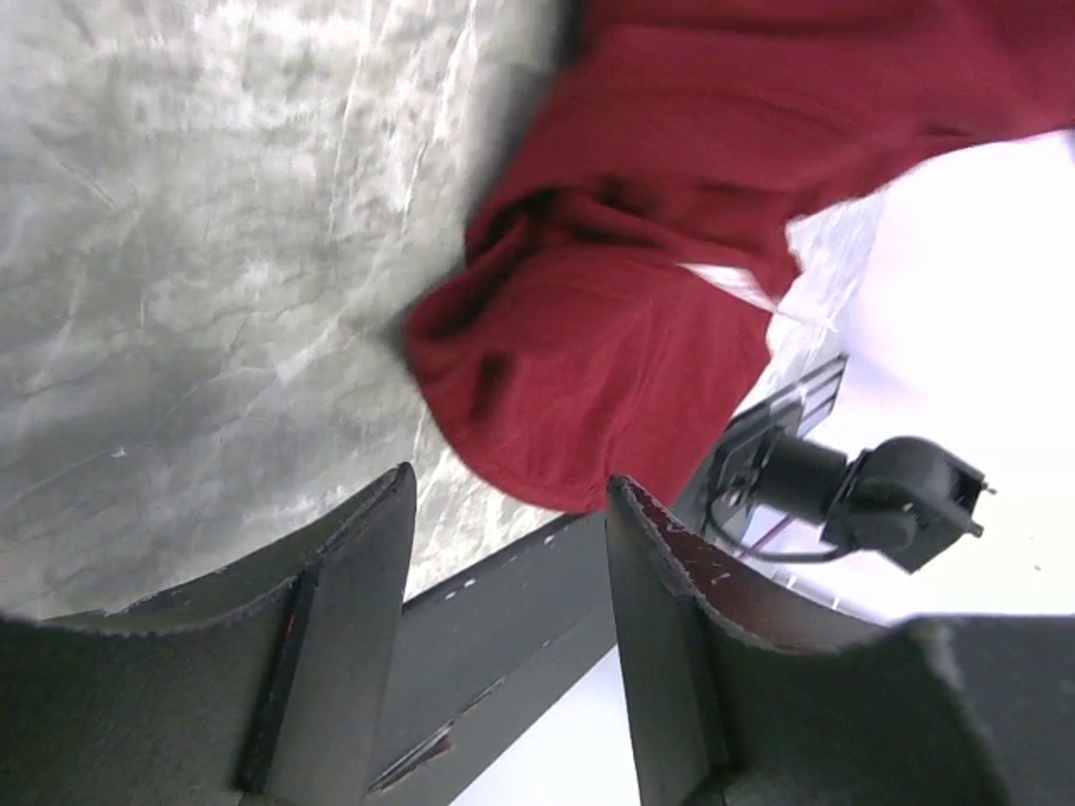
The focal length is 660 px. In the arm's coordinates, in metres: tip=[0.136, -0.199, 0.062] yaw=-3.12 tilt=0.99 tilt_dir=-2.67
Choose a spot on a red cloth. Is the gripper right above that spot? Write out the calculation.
Red cloth: at (565, 244)
Where the gripper would land: (348, 412)
Gap right in the picture ≈ 0.063 m
Gap up in the picture ≈ 0.037 m
Picture right, in the arm's axes = (cos(yaw), sin(yaw)) = (cos(-3.12), sin(-3.12)) = (-1.000, -0.022)
Picture up, in the arm's axes = (-sin(yaw), cos(yaw)) = (0.022, -1.000)
Move = gap right × picture right + gap up × picture up = 0.063 × (-1.000, -0.022) + 0.037 × (0.022, -1.000) = (-0.062, -0.038) m
New position = tip + move = (0.136, -0.199) + (-0.062, -0.038) = (0.074, -0.237) m
Length of the move = √((-0.062)² + (-0.038)²) = 0.073 m
Lined up (within 0.02 m)? 0.073 ≥ 0.02, so no
